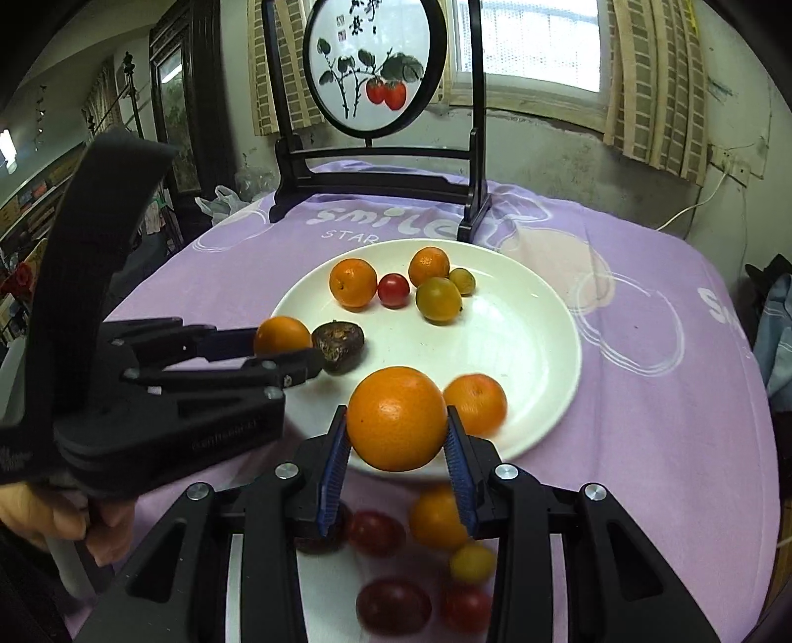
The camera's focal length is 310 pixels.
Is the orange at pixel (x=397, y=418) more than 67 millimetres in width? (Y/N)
N.
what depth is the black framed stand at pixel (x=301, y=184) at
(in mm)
About 498 millimetres.
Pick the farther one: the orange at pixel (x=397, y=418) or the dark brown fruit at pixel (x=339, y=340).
The dark brown fruit.
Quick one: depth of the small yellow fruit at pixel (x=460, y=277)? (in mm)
About 281 millimetres.
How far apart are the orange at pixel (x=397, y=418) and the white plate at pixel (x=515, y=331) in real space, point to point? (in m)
About 0.194 metres.
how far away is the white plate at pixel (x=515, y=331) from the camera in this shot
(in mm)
About 255 millimetres.
